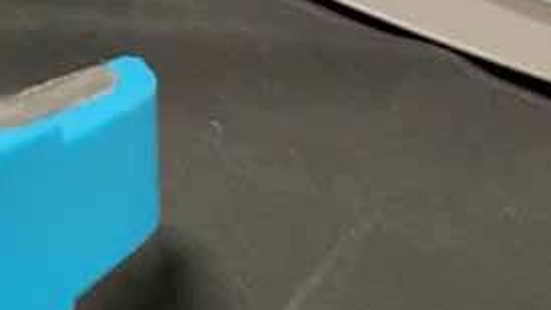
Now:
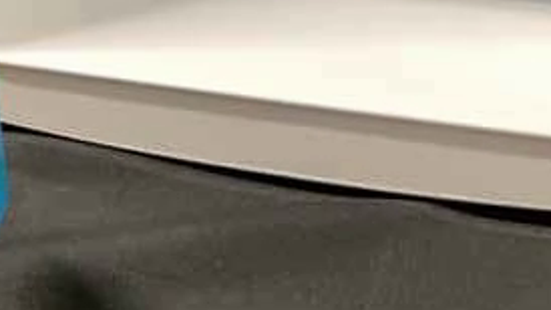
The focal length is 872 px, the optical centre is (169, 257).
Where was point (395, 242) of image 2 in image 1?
[418, 78]
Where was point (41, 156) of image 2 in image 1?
out of view
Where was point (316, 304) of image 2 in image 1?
[338, 111]
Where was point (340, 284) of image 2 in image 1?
[363, 100]
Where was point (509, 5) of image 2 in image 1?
out of view
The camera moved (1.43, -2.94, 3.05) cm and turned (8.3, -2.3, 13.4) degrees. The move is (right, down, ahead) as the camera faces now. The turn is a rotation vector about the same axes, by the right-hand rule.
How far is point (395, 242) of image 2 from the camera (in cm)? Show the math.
In image 1: (418, 78)
Lens distortion: small
With the camera's turn undone = (418, 78) rotated by (-8.3, 2.3, -13.4) degrees = (416, 149)
Parallax in y = 149 - 242 = -93 px
Pixels from centre = 149 - 257 = -108 px
Depth = (focal length * move down - pixels from centre * move ahead) / parallax = (872 * (-2.94) - (-108) * 3.05) / (-93) = (-2563.68 - (-329.4)) / (-93) = -2234.28 / (-93) = 24.0 cm
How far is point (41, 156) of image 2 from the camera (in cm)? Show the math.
In image 1: out of view, so can't triangulate
Depth by eye ~ 27.5 cm
